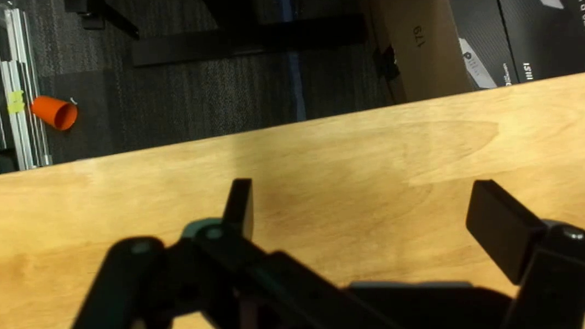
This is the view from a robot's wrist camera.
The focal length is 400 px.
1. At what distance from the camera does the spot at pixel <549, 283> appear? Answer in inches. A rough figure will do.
3in
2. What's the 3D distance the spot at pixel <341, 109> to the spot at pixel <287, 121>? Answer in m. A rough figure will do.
0.14m
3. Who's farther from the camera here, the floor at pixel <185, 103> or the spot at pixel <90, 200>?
the floor at pixel <185, 103>
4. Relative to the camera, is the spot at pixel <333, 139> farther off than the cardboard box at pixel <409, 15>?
no
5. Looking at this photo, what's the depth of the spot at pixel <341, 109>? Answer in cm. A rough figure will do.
104cm
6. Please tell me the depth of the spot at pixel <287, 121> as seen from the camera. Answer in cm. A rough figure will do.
104cm
